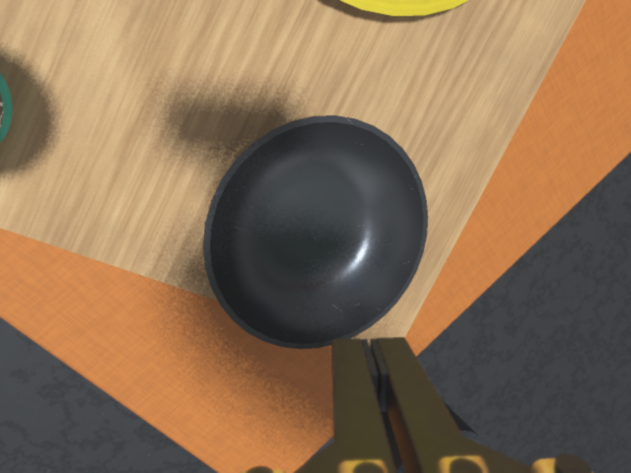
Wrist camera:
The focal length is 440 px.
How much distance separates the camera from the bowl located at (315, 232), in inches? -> 9.5 in, roughly.
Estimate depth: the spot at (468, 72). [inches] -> About 10.0 in from the camera.
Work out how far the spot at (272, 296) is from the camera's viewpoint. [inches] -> Roughly 9.3 in.
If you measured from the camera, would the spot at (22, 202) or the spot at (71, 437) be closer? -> It looks like the spot at (22, 202) is nearer.
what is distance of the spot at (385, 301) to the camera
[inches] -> Around 9.6 in.
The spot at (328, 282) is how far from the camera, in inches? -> Approximately 9.9 in.
